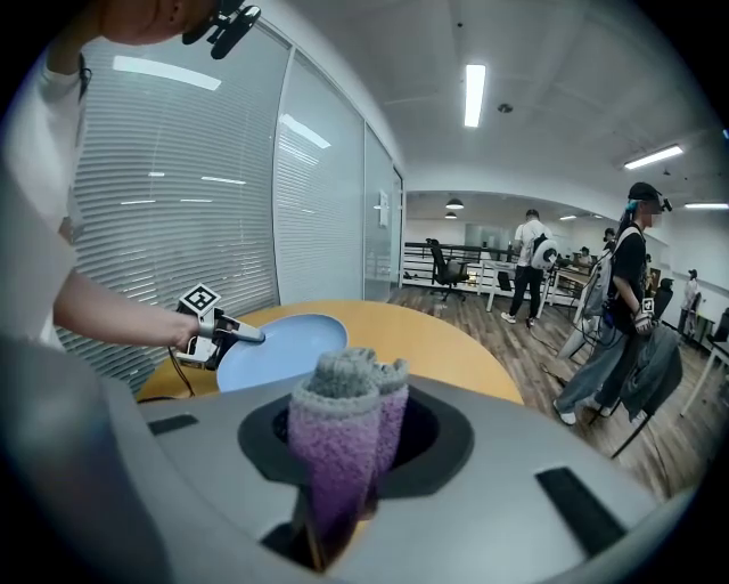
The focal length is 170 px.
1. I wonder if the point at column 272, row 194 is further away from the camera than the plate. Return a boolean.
True
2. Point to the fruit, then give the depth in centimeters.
I can't tell, because I don't see any fruit.
